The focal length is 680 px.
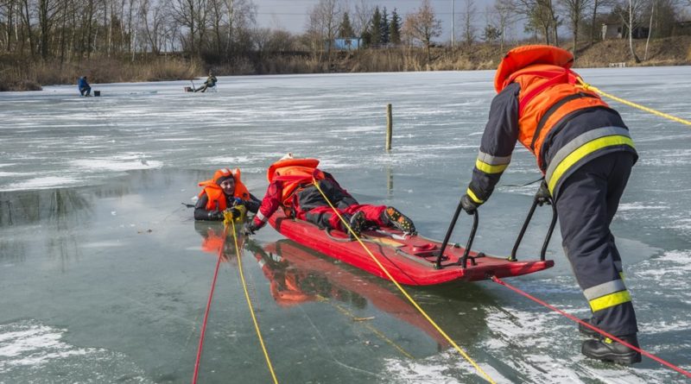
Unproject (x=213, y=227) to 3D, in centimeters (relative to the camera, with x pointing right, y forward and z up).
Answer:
(-121, 625, -32)

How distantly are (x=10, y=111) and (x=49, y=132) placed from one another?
627cm

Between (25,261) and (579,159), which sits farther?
(25,261)

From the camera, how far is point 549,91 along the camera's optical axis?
3.21m

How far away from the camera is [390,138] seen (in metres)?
10.7

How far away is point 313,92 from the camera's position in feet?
84.6

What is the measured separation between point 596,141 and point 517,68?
0.62 metres

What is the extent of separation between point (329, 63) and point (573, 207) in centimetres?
5509

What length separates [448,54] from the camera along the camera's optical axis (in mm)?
60250

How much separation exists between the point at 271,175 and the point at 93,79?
3462 centimetres

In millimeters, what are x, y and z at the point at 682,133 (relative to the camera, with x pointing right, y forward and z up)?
(5649, 11438, 984)

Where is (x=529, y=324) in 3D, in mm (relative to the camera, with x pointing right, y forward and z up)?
(965, 3572, -696)

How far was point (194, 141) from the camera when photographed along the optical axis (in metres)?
12.3

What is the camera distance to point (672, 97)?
1762 cm

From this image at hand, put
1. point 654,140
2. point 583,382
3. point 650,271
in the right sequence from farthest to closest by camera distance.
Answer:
point 654,140 → point 650,271 → point 583,382

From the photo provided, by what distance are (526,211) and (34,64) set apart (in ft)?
113

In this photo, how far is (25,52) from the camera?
43.0m

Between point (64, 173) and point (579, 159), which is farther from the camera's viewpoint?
point (64, 173)

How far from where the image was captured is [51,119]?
17.0 meters

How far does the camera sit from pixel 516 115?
326 centimetres

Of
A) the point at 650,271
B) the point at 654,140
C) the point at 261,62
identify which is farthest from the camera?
the point at 261,62

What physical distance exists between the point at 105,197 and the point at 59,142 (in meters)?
5.55

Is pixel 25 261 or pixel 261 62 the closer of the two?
pixel 25 261
